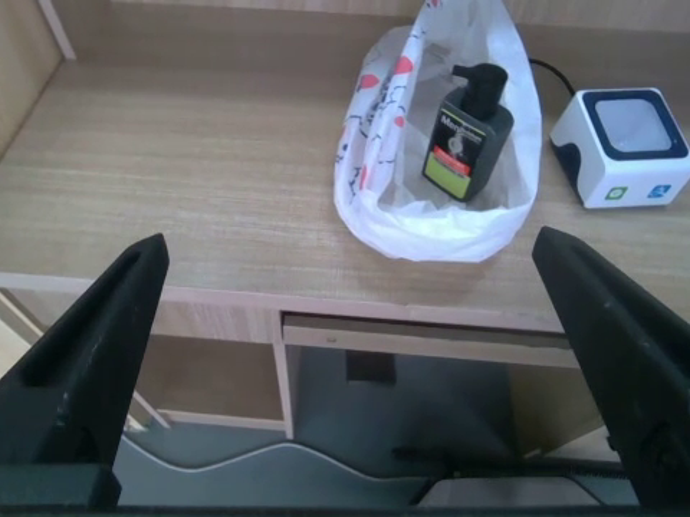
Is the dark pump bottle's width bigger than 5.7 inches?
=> no
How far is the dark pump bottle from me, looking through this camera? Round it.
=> Maybe 16 inches.
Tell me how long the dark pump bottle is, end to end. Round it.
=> It's 5 inches long.
